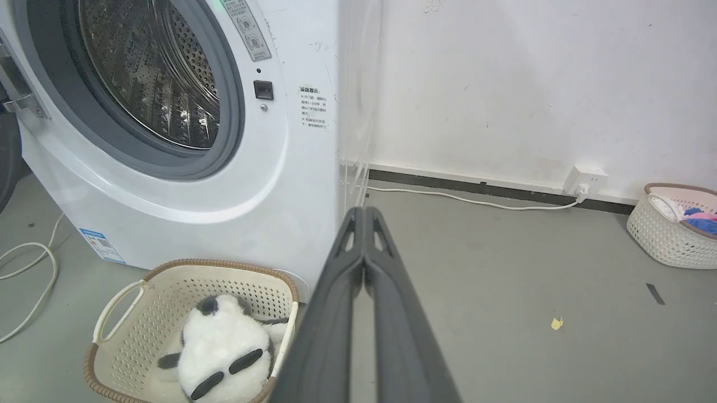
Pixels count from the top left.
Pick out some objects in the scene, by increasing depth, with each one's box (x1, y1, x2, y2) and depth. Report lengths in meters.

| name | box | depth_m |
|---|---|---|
| panda plush toy | [158, 295, 288, 403] | 0.422 |
| beige plastic laundry basket | [84, 259, 299, 403] | 0.433 |
| white washing machine | [0, 0, 382, 301] | 0.541 |
| white power socket | [563, 165, 608, 198] | 0.821 |

